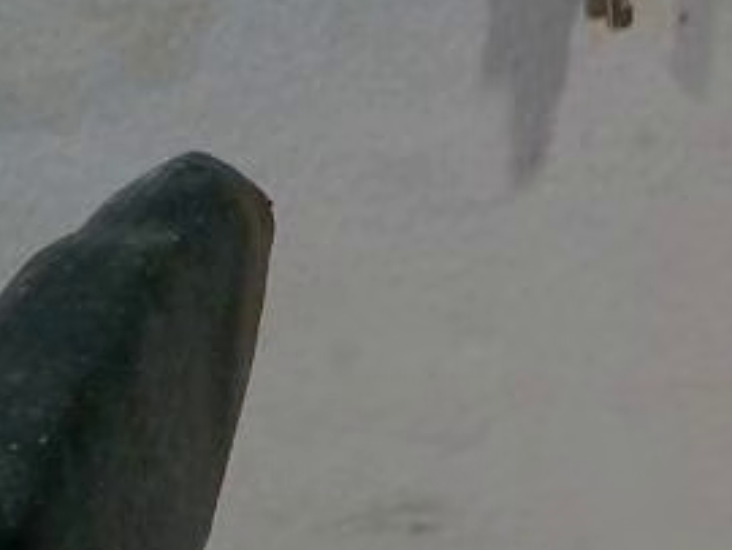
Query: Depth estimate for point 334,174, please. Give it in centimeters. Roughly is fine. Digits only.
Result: 24
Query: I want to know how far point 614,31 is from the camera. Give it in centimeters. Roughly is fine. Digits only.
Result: 21
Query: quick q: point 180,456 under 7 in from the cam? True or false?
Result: True
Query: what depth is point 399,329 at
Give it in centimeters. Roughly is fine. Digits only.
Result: 26
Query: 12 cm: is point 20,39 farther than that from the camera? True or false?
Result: True
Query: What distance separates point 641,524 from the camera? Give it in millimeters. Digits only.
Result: 296
